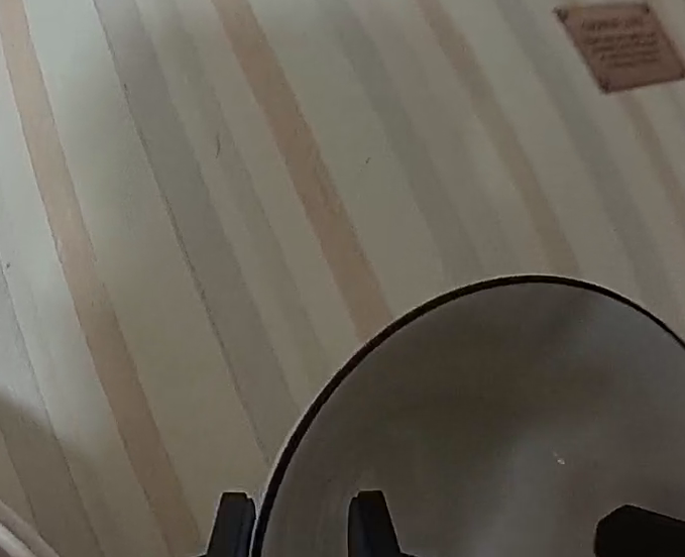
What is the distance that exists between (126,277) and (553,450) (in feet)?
0.456

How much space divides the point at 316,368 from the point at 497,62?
5.89 inches

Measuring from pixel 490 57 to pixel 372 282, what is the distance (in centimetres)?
11.5

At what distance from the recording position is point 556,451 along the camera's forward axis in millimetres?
137

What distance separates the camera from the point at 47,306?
0.609ft

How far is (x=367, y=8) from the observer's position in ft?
0.787

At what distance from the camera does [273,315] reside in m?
0.198

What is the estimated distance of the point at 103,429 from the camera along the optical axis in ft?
0.585

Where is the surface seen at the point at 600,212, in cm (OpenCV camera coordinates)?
(10.4, -2.8, 23.3)

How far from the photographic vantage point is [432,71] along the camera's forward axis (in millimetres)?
236

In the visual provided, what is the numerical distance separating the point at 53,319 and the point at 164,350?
0.128ft

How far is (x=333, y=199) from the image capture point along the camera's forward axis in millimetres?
213

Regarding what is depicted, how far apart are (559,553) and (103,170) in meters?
0.185

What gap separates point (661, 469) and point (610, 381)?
0.080 feet

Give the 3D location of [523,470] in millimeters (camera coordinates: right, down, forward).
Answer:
(44, 45, 139)

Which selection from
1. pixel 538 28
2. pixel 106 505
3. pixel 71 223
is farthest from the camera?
pixel 538 28

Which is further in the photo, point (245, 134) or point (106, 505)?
point (245, 134)

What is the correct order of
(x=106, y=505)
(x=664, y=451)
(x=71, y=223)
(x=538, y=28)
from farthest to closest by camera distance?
(x=538, y=28) > (x=71, y=223) > (x=106, y=505) > (x=664, y=451)

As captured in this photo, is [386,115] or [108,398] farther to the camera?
[386,115]

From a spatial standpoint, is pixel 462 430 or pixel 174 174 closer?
pixel 462 430

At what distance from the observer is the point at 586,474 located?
0.134 m

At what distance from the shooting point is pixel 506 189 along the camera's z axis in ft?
0.745

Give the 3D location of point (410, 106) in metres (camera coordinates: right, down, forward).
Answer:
(0.026, -0.066, 0.229)
